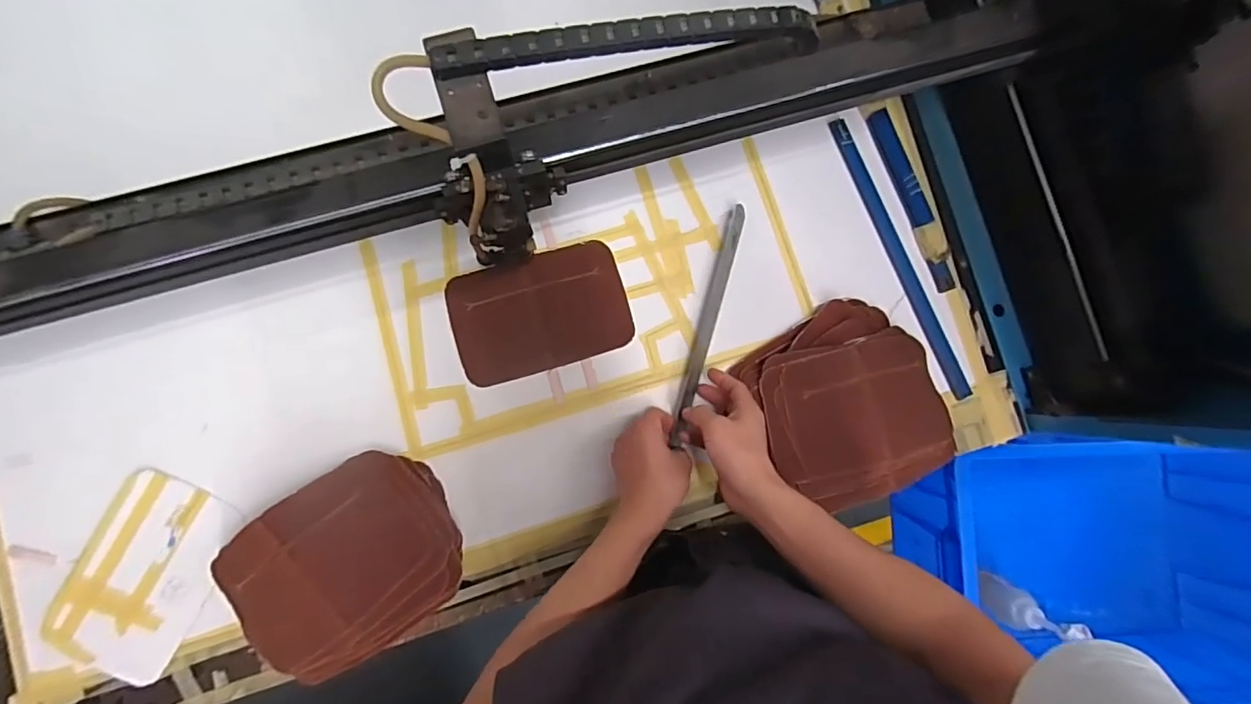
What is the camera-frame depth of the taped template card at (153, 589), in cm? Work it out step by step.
Edges: (200, 486), (91, 666)
True size parallel to the image plane ≈ 22.2 cm
Size in the image = √((200 - 91)² + (666 - 486)²) = 210 px
Focal length ≈ 540 px
Depth = focal length × true size / size in the image = 540 × 22.2 / 210 = 57.1 cm
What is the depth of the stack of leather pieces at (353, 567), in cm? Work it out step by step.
Edges: (241, 628), (447, 500)
True size parallel to the image plane ≈ 24.6 cm
Size in the image = √((447 - 241)² + (628 - 500)²) = 243 px
Depth = focal length × true size / size in the image = 540 × 24.6 / 243 = 54.7 cm
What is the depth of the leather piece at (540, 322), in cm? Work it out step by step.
Edges: (453, 338), (624, 288)
True size parallel to the image plane ≈ 20.7 cm
Size in the image = √((624 - 453)² + (338 - 288)²) = 178 px
Depth = focal length × true size / size in the image = 540 × 20.7 / 178 = 62.8 cm
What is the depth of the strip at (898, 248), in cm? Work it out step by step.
Edges: (832, 119), (964, 397)
True size parallel to the image plane ≈ 37.2 cm
Size in the image = √((964 - 832)² + (397 - 119)²) = 308 px
Depth = focal length × true size / size in the image = 540 × 37.2 / 308 = 65.2 cm
